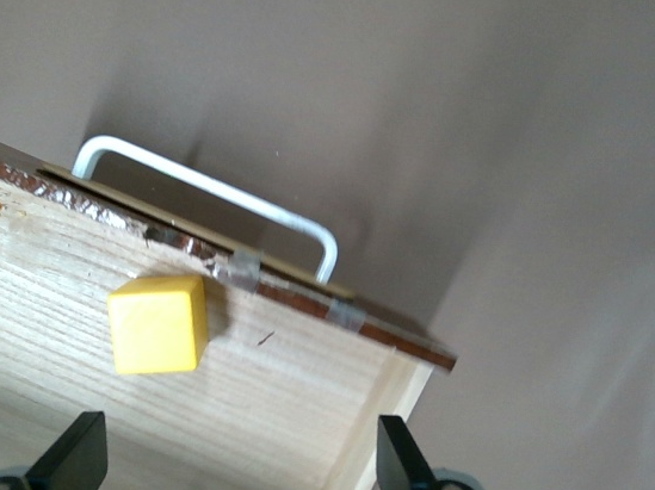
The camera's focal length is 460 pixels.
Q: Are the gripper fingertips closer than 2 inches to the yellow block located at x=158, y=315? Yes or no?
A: no
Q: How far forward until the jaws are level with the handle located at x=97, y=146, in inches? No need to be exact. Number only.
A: 5
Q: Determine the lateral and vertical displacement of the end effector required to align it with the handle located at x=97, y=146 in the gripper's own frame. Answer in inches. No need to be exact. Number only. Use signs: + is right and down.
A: -4, -4
